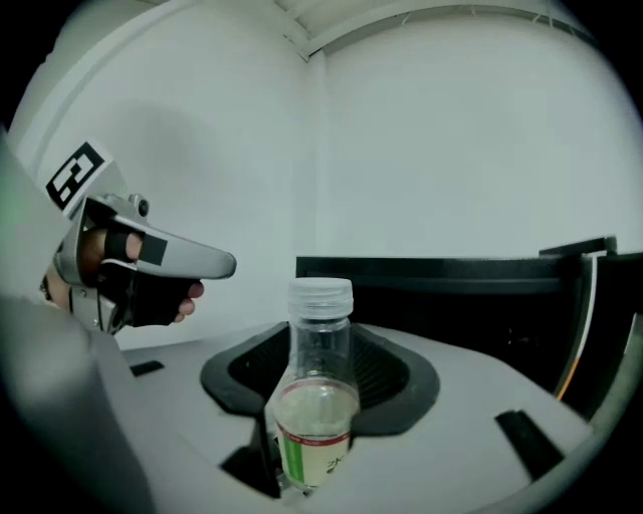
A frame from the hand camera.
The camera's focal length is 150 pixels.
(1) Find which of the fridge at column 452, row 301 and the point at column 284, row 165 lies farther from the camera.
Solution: the point at column 284, row 165
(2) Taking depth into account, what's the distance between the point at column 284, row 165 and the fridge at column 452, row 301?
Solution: approximately 74.6 centimeters
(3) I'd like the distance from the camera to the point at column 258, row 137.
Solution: approximately 52.0 centimeters
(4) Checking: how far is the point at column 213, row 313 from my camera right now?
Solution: approximately 39.7 centimeters
